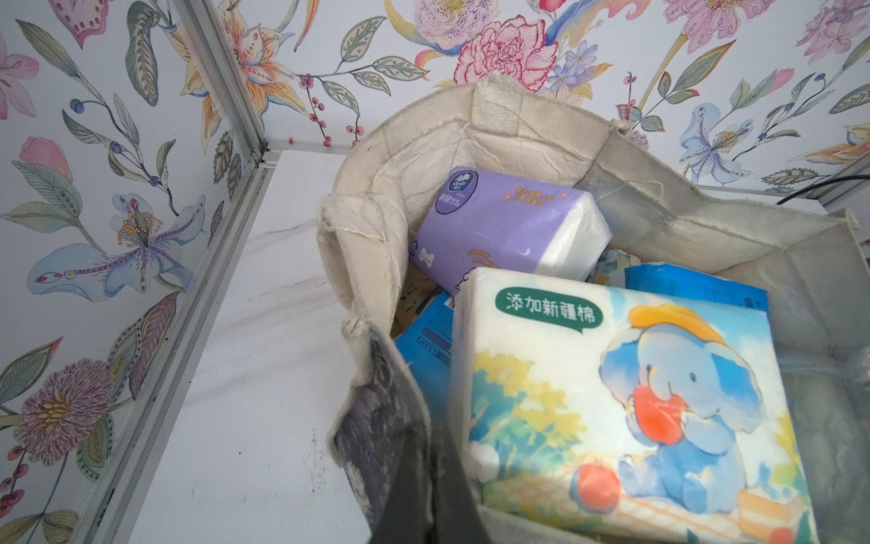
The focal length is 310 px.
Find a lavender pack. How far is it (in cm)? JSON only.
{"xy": [498, 226], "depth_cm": 18.5}
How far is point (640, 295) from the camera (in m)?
0.132
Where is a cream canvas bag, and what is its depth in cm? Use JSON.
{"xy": [517, 137], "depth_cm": 21.6}
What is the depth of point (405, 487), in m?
0.068
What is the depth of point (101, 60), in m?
0.317
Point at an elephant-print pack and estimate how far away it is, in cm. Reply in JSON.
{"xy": [626, 400], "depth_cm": 11.0}
